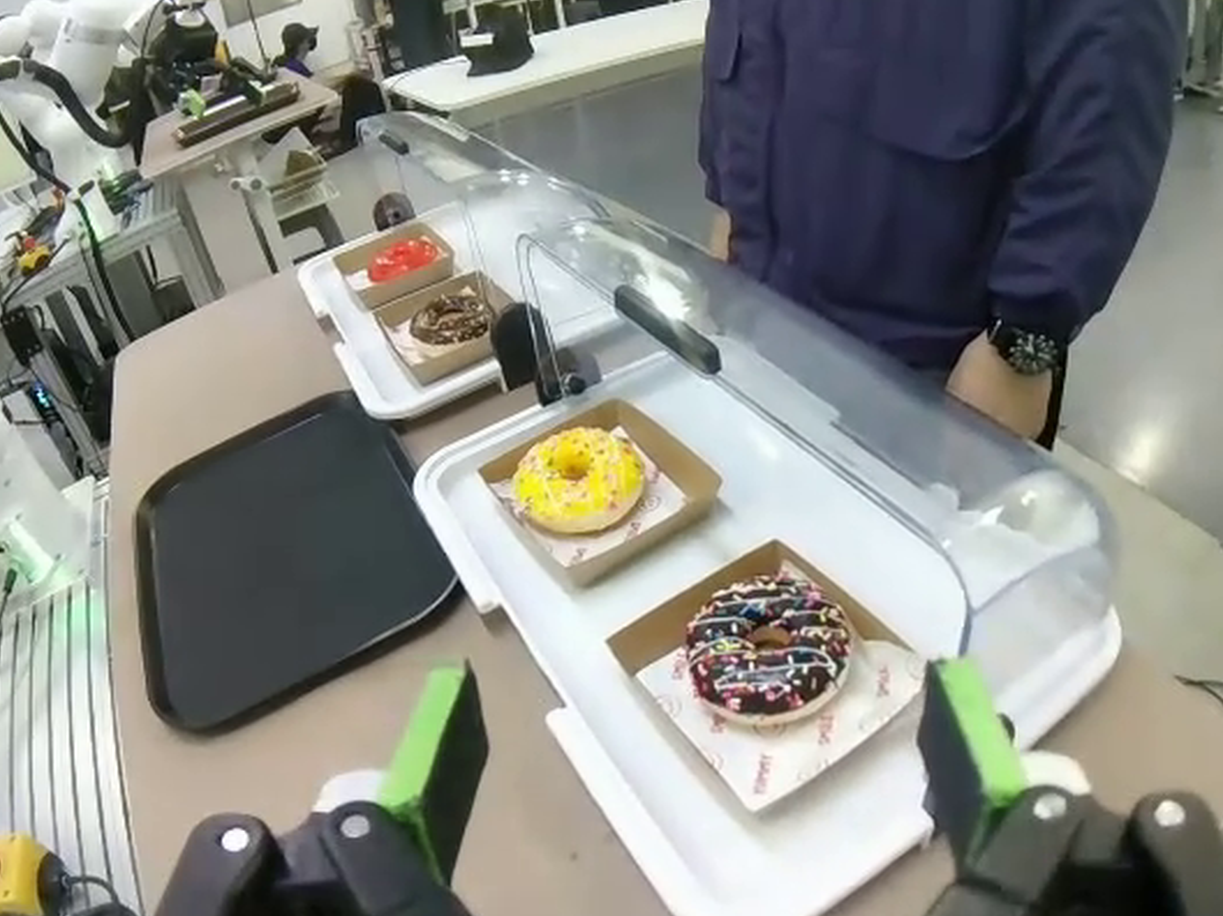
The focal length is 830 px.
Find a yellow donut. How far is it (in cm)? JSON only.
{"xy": [579, 479], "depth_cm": 58.8}
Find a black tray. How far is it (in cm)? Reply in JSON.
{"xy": [290, 556], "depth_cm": 61.7}
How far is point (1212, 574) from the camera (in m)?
1.332
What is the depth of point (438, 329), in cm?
80.9
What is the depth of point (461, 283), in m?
0.907
